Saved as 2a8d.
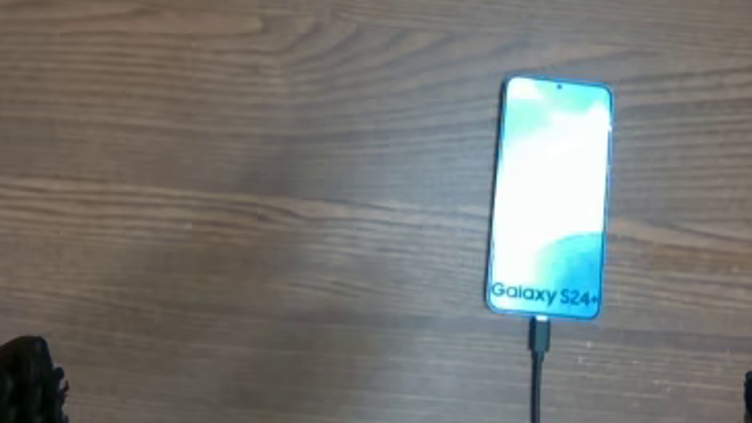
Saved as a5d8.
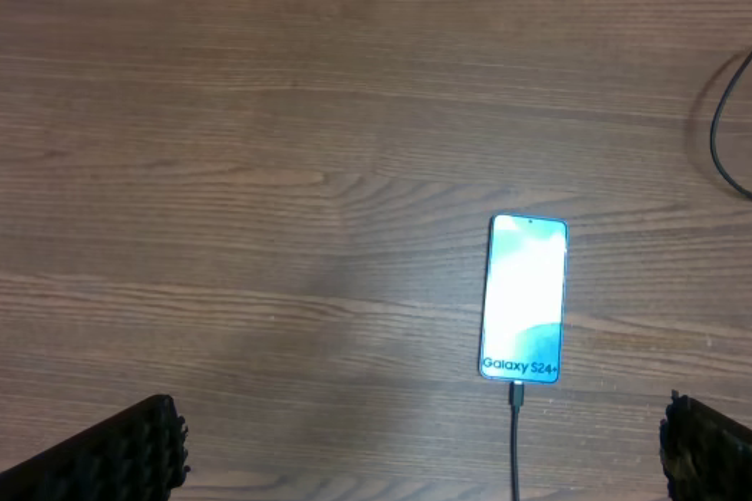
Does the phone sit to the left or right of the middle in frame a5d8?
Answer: Right.
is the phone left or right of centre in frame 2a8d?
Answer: Right.
